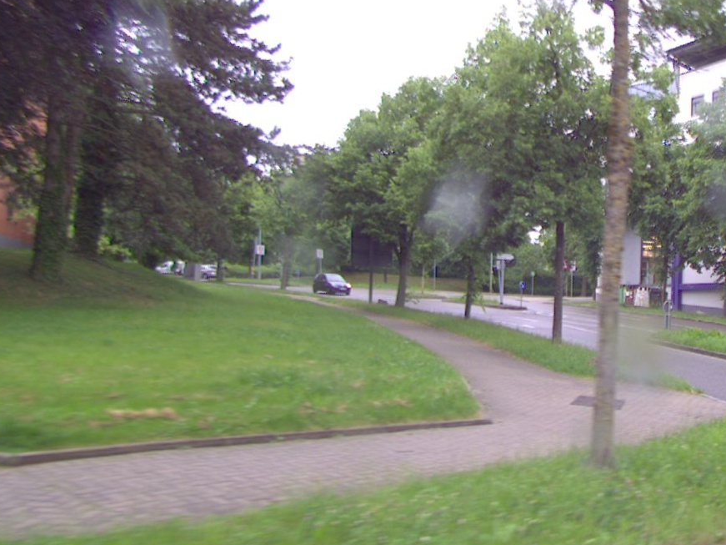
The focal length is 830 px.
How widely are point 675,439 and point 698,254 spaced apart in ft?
127

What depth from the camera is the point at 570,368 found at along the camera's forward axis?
16.7 metres

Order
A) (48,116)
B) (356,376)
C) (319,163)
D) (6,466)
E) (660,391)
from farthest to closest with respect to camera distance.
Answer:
(319,163) > (48,116) > (660,391) > (356,376) > (6,466)

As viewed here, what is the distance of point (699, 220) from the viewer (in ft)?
140

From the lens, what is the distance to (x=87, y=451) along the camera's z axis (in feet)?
22.6

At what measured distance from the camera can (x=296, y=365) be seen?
1091 cm

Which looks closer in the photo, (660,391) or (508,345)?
(660,391)

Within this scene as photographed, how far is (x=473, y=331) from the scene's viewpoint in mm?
25158

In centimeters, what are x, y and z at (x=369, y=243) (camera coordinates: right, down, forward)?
(52, -150, 4541)

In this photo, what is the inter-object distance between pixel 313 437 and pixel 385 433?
0.79m

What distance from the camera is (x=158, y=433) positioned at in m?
7.43

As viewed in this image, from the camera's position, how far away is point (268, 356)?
38.7ft

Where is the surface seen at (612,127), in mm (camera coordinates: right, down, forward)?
(2027, -1146, 6552)

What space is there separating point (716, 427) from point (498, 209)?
532 inches

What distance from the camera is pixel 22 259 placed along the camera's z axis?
2747 centimetres

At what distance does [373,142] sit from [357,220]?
12.6 ft

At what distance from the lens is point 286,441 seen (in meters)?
7.69

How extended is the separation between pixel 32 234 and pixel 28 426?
19.7m

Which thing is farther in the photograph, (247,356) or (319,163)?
(319,163)

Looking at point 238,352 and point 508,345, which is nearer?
point 238,352

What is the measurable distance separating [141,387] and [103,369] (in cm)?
109

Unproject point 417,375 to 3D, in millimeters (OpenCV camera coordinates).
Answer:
(752, 1345, 11289)

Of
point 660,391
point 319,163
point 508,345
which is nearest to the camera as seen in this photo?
point 660,391
